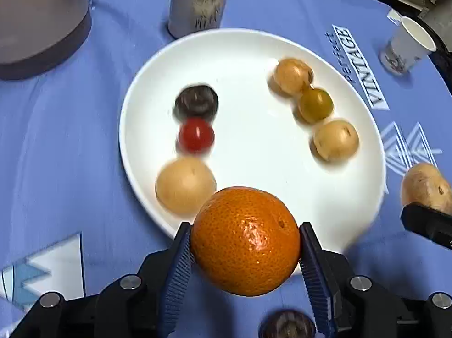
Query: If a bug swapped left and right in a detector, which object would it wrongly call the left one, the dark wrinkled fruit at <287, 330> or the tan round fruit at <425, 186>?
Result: the tan round fruit
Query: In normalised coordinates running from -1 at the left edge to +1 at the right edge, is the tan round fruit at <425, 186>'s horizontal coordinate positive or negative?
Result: positive
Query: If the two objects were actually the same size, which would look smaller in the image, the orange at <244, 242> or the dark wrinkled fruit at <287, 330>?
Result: the dark wrinkled fruit
